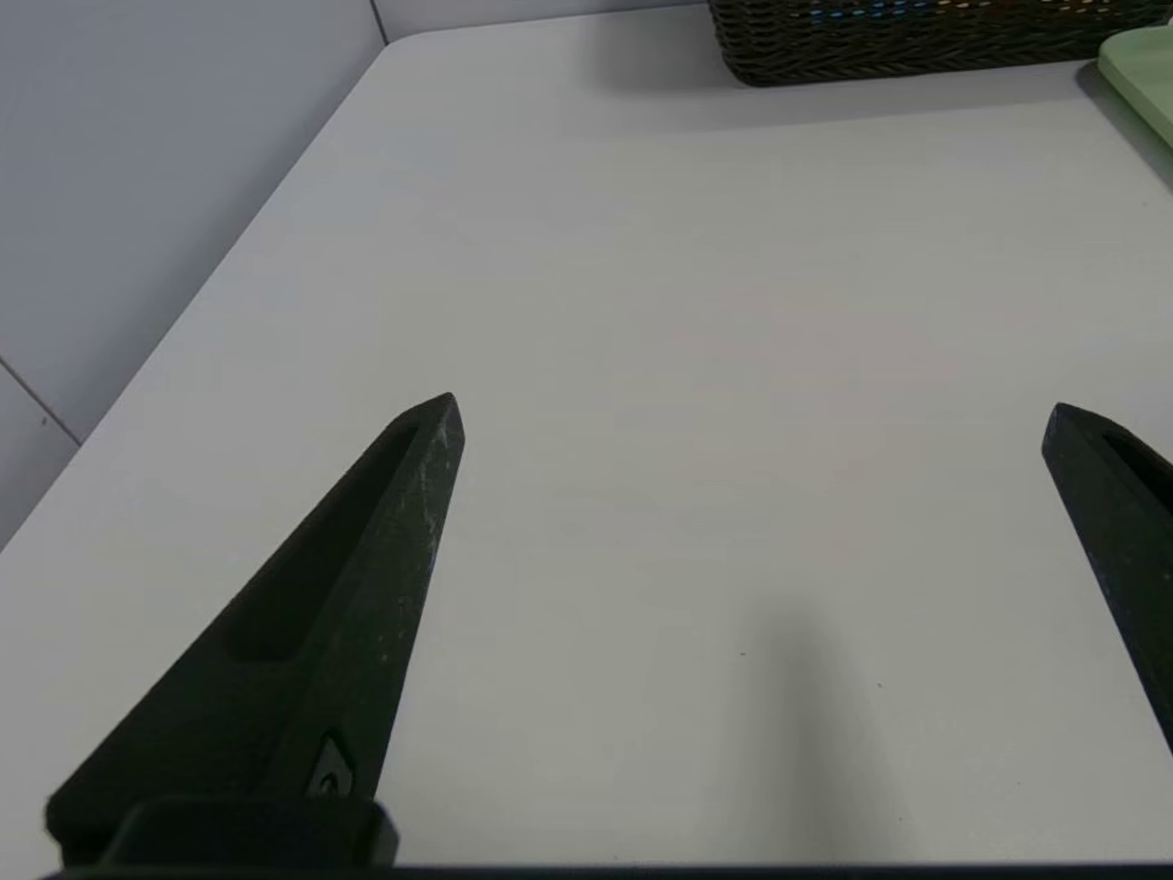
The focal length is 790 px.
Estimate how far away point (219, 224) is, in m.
0.379
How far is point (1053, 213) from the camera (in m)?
0.318
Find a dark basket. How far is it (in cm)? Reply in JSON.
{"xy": [935, 50], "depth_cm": 41.6}
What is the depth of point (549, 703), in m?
0.190
